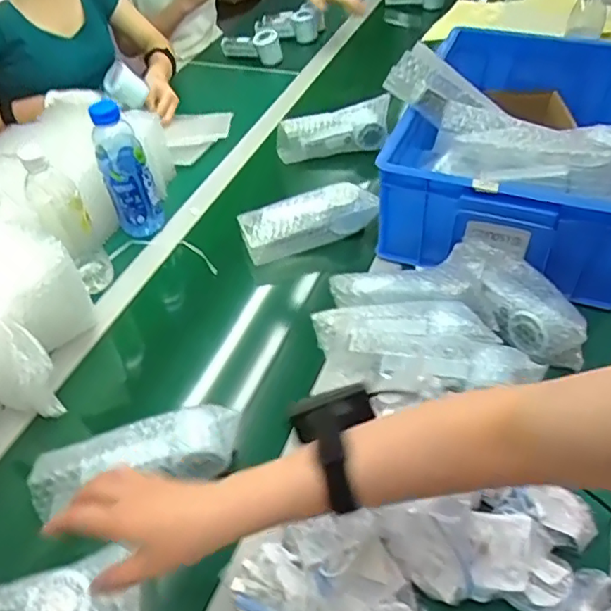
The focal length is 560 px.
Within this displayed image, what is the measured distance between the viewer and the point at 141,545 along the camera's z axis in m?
0.389

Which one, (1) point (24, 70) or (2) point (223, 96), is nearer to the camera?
(1) point (24, 70)

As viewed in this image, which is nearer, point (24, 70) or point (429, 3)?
point (24, 70)

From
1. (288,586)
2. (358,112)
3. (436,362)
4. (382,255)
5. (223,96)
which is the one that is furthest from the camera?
(223,96)

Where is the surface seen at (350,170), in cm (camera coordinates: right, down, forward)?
(8.4, -25.0, 103.8)

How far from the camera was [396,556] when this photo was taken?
0.512m

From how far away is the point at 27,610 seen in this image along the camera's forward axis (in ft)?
1.544

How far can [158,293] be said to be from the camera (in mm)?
1001

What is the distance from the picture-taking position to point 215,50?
1353 mm

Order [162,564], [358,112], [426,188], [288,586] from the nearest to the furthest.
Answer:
[162,564]
[288,586]
[426,188]
[358,112]

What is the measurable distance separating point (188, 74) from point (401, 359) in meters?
1.106

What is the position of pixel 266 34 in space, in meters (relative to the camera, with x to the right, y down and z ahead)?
(-0.085, -0.590, 1.223)

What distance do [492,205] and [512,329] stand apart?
15.4cm

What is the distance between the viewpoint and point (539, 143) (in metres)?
0.656

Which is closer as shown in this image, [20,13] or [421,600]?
[421,600]

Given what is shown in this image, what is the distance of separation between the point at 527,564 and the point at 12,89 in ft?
3.762

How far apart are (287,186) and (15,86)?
55.7 cm

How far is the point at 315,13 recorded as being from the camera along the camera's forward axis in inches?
49.71

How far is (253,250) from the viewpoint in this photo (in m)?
0.832

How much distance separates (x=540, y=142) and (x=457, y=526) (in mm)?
440

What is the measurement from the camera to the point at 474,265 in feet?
2.391

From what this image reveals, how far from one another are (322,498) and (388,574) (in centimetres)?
17.7

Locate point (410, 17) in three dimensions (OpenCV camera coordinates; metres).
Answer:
(0.287, -0.788, 1.537)
